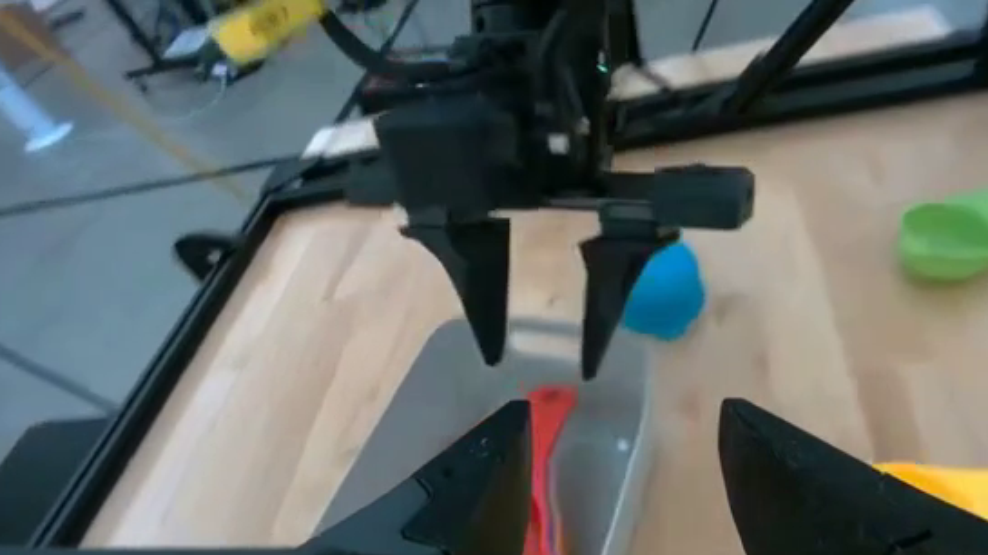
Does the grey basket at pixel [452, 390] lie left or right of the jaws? Left
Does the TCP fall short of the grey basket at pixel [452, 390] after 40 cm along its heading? No
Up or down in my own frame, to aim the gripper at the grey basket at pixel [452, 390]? Down
